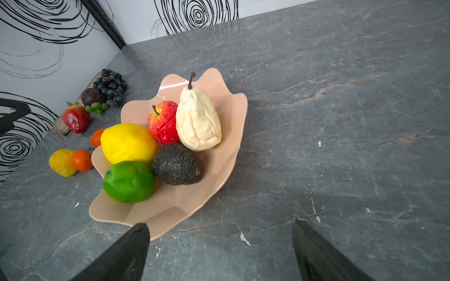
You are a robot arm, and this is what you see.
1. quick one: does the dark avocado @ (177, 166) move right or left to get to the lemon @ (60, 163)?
Left.
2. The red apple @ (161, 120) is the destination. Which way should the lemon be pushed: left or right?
Right.
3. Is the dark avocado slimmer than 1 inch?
Nope.
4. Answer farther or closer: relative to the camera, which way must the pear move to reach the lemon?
Farther.
